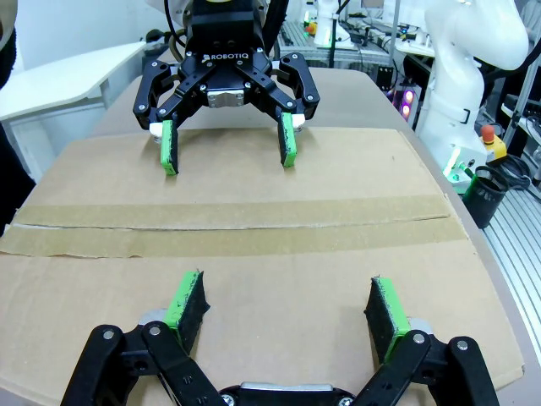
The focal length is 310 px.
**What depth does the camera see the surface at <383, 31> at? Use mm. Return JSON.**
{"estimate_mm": 1667}

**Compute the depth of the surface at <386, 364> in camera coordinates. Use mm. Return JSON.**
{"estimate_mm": 79}

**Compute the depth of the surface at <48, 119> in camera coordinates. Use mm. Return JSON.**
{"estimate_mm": 1282}

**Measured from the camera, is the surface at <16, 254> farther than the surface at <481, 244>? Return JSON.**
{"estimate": false}

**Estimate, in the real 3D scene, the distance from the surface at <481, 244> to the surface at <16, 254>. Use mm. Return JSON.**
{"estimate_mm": 463}

